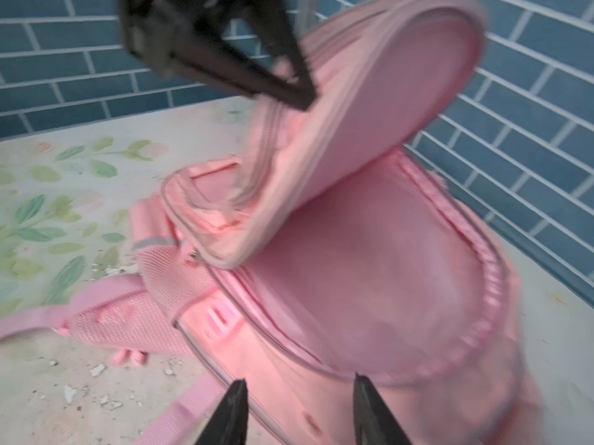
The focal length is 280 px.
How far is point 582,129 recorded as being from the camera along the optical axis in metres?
0.376

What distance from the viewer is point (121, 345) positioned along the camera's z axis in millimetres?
277

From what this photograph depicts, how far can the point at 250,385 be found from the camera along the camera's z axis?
21.8 cm

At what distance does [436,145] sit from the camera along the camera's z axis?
1.791 feet

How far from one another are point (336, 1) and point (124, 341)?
2.310 ft

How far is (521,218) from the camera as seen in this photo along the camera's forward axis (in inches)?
18.39

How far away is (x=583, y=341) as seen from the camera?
1.186ft

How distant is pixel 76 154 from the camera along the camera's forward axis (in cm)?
45.1

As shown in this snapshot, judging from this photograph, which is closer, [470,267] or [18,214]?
[470,267]

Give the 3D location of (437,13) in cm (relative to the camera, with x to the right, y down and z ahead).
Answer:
(7.9, -10.9, 16.0)

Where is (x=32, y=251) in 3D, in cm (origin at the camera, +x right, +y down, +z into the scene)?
(-31.8, 3.3, 33.5)

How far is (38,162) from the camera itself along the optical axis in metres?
0.429

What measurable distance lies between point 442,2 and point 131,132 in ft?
1.694

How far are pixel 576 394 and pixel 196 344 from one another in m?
0.423

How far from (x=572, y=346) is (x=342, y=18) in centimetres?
45.6

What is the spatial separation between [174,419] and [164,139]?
418mm

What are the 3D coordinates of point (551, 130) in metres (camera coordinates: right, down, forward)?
(0.360, -0.122, 0.401)

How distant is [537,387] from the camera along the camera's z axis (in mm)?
313

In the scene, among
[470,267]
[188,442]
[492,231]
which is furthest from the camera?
[492,231]

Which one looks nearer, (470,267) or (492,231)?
(470,267)

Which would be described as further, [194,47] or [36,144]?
[36,144]

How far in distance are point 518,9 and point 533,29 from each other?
0.033 metres

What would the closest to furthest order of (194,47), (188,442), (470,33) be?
(194,47) → (470,33) → (188,442)
